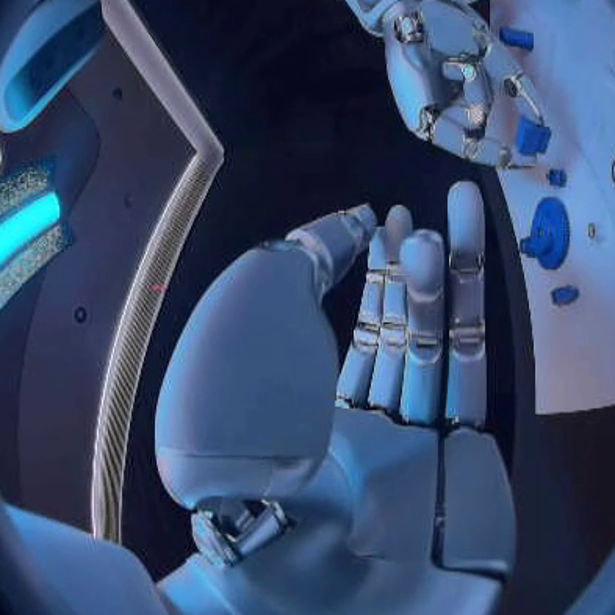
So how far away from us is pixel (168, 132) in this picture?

It's 142 centimetres away.

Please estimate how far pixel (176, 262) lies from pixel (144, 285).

Roughly 28 centimetres.

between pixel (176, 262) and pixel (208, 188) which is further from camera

Pixel (208, 188), it's more distant.

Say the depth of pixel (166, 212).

Maybe 139 centimetres.

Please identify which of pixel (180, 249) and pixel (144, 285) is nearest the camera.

Should be pixel (144, 285).

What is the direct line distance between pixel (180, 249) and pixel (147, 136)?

Somewhere around 78 centimetres.

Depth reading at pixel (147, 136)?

I'd say 118 centimetres.

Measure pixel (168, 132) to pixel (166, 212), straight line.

Close to 67 centimetres.

